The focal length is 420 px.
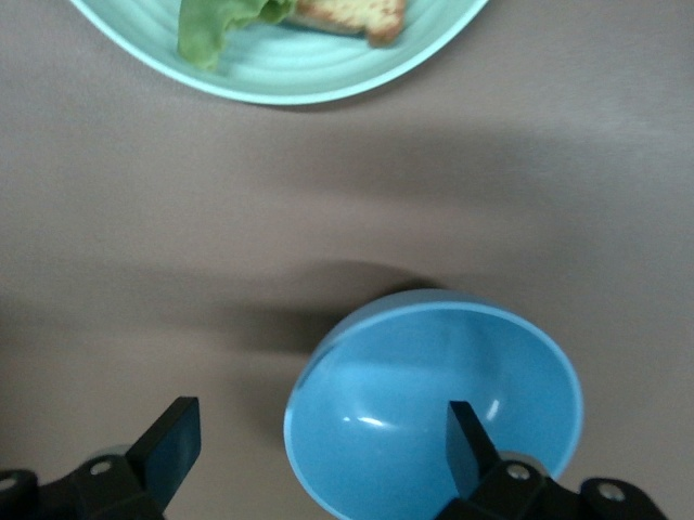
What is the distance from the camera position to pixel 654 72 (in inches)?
7.54

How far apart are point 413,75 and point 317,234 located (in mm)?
88

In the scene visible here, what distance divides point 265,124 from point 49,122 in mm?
100

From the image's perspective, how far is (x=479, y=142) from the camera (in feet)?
0.659

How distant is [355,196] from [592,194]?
0.120 meters

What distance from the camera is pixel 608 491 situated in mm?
96

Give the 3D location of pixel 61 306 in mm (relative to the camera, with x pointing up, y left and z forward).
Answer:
(-22, 156, 225)

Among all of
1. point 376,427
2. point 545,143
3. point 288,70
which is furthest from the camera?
point 376,427

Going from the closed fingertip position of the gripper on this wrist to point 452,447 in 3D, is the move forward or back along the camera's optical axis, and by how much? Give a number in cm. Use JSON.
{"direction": "back", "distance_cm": 2.3}

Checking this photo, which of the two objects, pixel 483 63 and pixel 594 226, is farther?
pixel 594 226

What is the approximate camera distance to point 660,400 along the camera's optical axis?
25.5cm

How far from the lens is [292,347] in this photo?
23.7 cm

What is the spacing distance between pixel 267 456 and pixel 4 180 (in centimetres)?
20.8

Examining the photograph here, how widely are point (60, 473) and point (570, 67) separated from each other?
1.211 ft

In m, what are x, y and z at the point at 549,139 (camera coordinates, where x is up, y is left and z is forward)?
(0.060, -0.096, 0.201)

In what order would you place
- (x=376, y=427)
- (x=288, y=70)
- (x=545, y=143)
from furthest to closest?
(x=376, y=427) > (x=545, y=143) > (x=288, y=70)

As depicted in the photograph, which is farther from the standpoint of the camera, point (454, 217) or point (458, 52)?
point (454, 217)

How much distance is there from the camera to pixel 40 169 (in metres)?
0.200

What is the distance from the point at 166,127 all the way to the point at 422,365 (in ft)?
0.592

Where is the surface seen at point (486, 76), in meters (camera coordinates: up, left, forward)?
(0.086, -0.062, 0.191)

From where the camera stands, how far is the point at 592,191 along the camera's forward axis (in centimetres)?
21.0

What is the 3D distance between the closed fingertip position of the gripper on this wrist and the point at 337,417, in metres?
0.070

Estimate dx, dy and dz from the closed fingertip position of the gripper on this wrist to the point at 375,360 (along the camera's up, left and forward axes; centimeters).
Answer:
(0.9, -2.4, 7.1)

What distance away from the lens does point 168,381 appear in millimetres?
243

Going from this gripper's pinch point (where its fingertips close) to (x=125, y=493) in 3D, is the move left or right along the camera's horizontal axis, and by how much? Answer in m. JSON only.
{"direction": "left", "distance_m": 0.039}

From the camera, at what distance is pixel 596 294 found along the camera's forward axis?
0.230 m

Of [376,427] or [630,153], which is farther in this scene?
[376,427]
